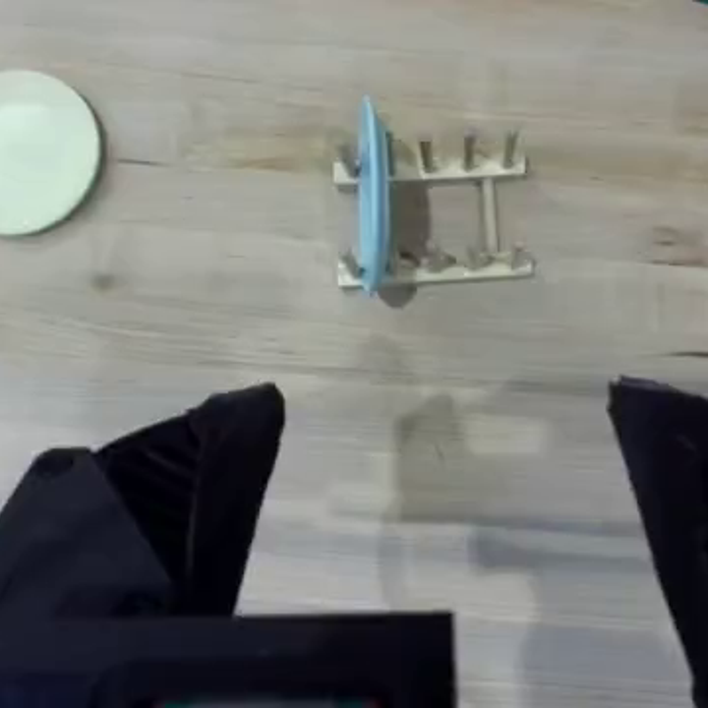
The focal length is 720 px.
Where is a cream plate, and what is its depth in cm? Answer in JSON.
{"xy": [14, 140], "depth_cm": 49.0}
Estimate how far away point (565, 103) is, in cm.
49.1
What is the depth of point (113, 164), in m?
0.49
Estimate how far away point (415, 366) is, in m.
0.47
